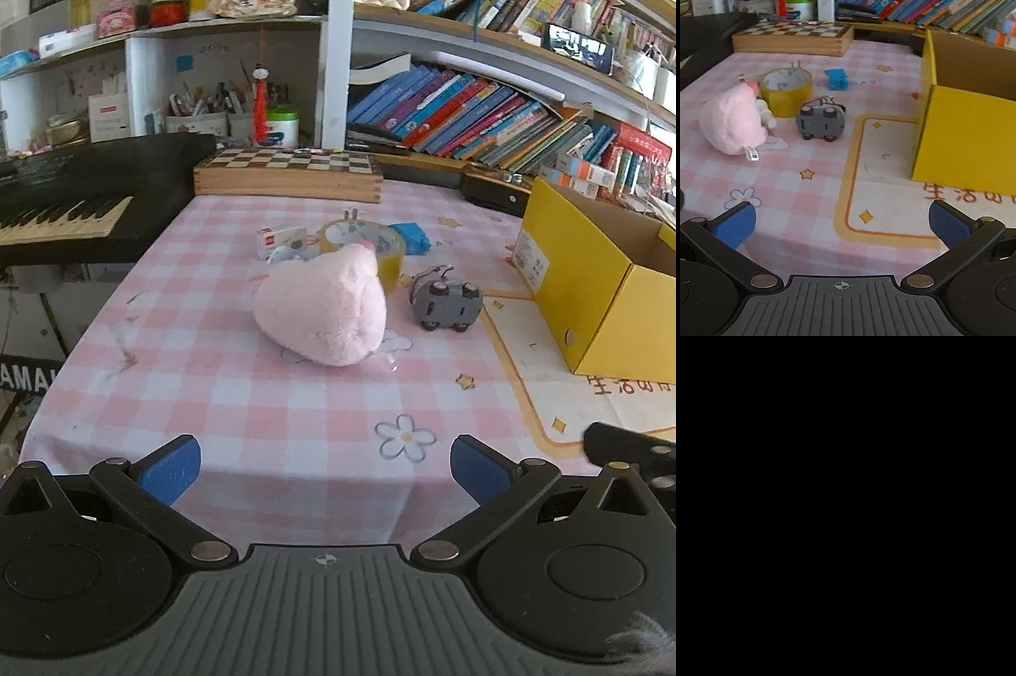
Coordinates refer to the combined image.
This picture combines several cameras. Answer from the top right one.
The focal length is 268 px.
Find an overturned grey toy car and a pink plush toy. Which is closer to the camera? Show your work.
Overturned grey toy car: at (821, 123), depth ≈ 33.1 cm
Pink plush toy: at (733, 121), depth ≈ 28.0 cm
Compare the depths: 28.0 < 33.1
Closer: pink plush toy
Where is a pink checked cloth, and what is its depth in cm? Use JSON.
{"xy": [806, 189], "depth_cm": 28.1}
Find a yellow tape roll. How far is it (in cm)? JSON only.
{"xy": [787, 92], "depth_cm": 36.8}
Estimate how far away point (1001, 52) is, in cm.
35.5
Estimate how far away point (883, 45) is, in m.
0.662
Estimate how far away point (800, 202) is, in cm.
26.6
